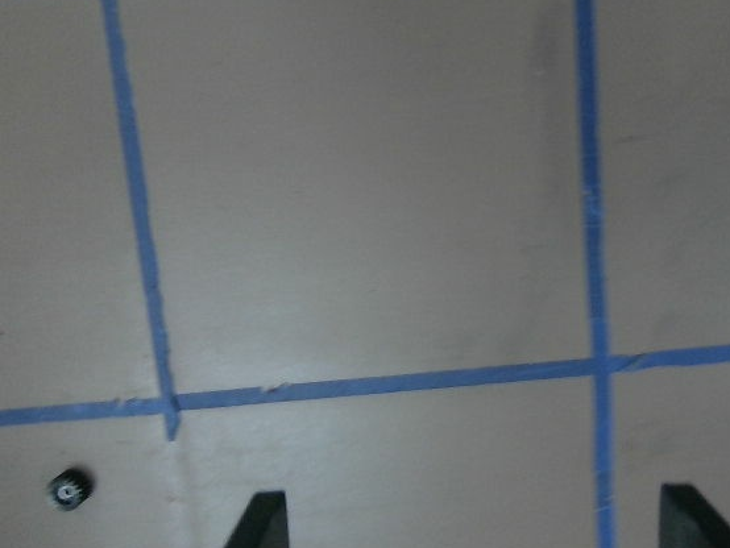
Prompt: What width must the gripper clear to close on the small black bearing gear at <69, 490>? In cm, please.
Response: 2.5 cm

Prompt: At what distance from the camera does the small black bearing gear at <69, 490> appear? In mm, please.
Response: 361 mm

